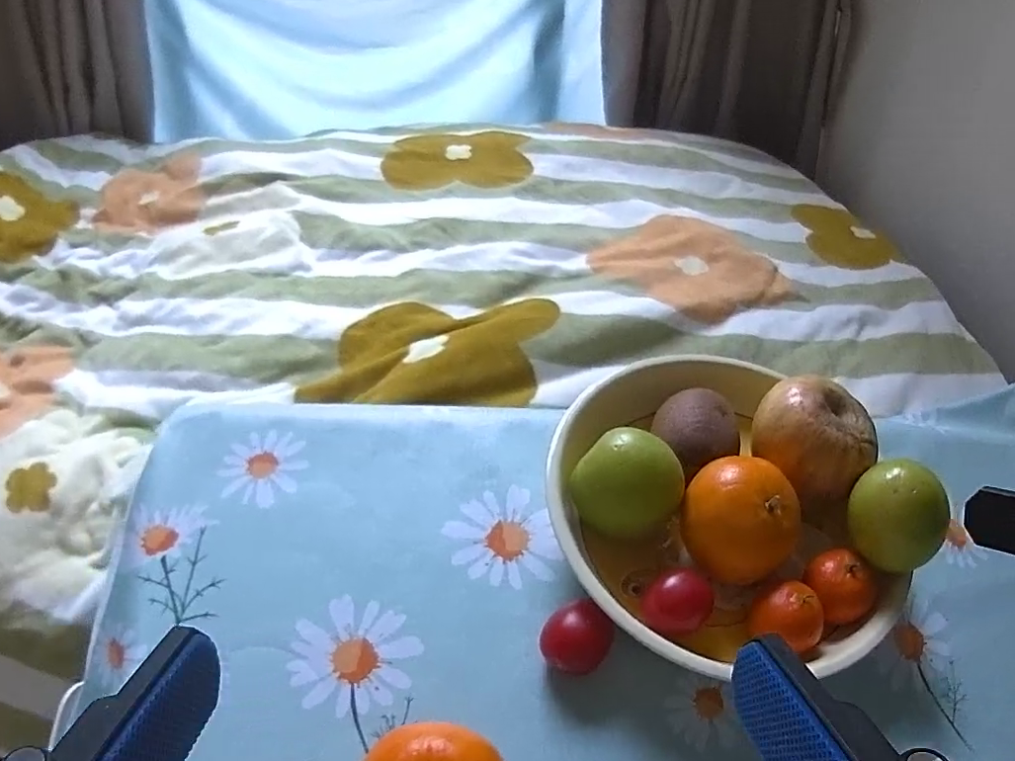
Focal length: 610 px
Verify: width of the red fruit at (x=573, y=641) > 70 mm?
no
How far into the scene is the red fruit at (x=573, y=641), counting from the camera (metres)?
approx. 0.246 m
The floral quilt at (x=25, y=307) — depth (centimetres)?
approx. 73.7 cm
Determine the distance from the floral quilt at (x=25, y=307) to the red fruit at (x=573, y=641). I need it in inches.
approx. 37.4 in
